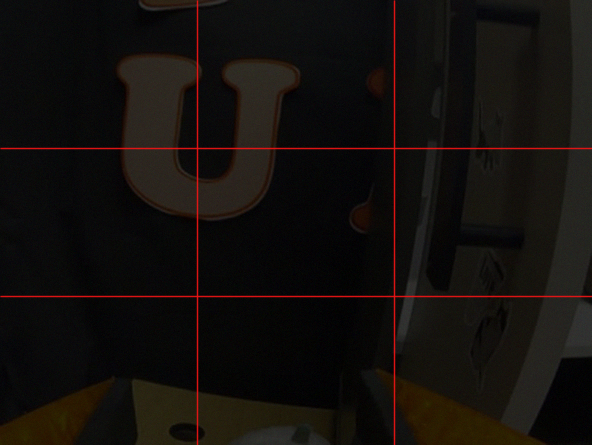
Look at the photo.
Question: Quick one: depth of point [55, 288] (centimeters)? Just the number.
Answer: 94.4

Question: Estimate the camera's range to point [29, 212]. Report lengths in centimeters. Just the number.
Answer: 87.4

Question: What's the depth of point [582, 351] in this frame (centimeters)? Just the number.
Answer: 45.9

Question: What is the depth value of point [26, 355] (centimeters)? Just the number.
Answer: 90.8

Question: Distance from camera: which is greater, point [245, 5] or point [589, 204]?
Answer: point [245, 5]

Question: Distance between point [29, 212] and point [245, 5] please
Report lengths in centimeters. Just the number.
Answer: 63.2

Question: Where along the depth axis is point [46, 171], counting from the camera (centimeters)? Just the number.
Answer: 88.5

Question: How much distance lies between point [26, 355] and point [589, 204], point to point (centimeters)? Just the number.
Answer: 107.2

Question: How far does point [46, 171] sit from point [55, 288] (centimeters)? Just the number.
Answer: 28.7

